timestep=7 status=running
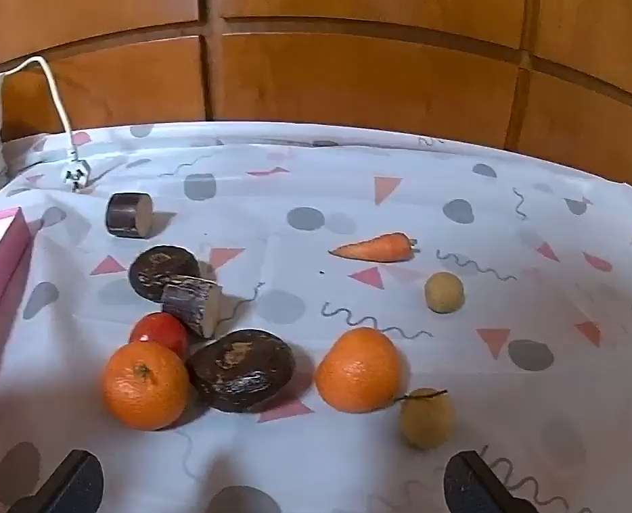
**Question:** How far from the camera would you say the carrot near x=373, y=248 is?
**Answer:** Roughly 0.302m from the viewpoint.

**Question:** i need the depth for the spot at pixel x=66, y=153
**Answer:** Roughly 0.462m.

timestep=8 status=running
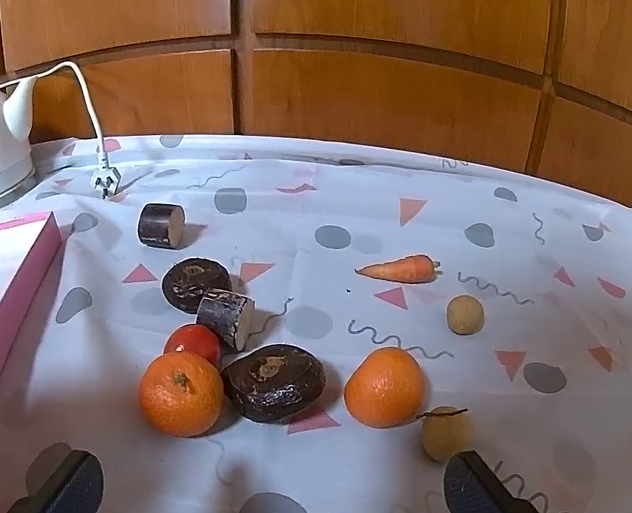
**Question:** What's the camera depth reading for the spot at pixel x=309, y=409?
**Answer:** Depth: 0.199m.

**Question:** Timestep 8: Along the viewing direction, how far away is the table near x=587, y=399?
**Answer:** Somewhere near 0.215m.

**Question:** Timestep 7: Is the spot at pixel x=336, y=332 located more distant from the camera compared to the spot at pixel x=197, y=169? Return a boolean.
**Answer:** False

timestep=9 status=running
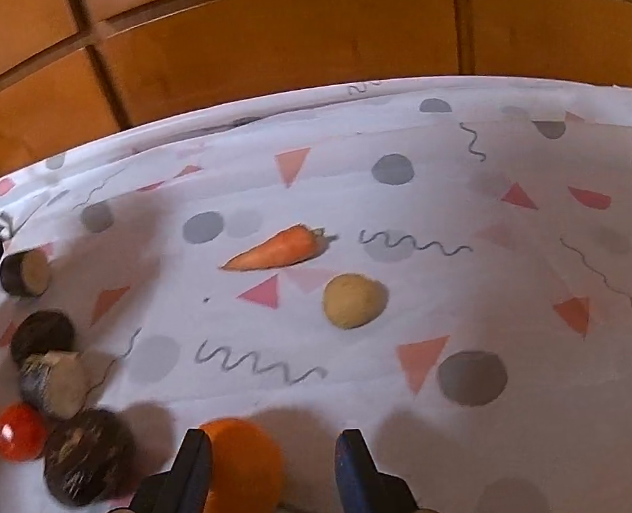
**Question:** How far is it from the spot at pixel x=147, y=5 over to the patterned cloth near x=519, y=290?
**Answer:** Looks like 0.427m.

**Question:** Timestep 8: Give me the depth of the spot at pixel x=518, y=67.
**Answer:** 0.448m.

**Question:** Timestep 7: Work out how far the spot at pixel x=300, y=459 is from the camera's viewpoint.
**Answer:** Roughly 0.161m.

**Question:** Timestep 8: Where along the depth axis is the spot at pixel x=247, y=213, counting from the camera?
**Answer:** Around 0.374m.

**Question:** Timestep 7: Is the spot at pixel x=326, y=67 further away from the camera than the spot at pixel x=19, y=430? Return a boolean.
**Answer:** True

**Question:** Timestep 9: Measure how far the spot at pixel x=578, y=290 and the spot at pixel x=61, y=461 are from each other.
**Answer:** roughly 0.263m

